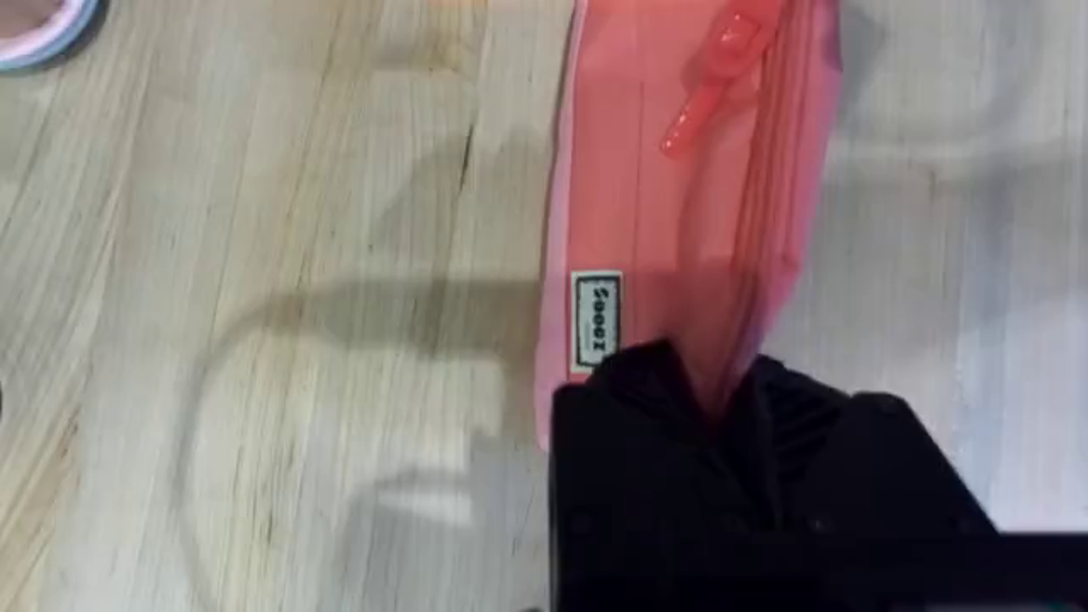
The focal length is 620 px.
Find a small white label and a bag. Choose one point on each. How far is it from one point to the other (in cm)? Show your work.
Small white label: at (595, 286), depth ≈ 22.1 cm
Bag: at (701, 90), depth ≈ 21.2 cm
Offset across the image ≈ 7.5 cm
Depth offset = 22.1 − 21.2 = 0.9 cm
Distance = √(offset across the image² + depth offset²) = √(7.5² + 0.9²) = 7.6 cm
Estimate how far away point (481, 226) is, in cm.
26.6
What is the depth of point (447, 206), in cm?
26.6
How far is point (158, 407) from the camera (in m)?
0.25
